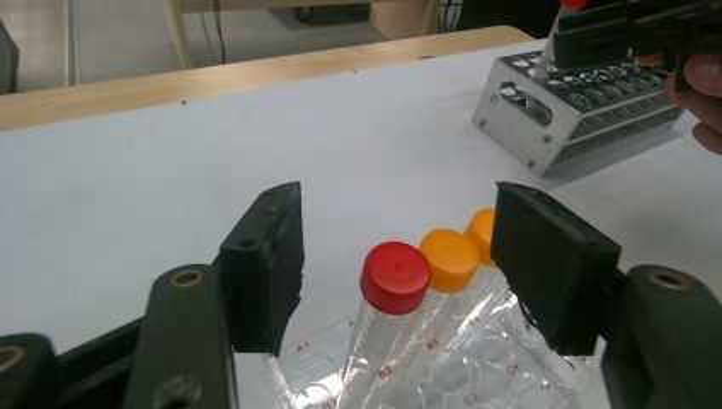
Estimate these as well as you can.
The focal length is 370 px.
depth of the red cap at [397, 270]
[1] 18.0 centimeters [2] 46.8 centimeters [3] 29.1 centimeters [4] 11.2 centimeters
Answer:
[4] 11.2 centimeters
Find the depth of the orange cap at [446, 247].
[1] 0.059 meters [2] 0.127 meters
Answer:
[2] 0.127 meters
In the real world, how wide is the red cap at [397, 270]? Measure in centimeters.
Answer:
2.0 centimeters
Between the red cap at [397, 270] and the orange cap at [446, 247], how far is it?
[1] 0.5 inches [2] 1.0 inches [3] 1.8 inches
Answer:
[2] 1.0 inches
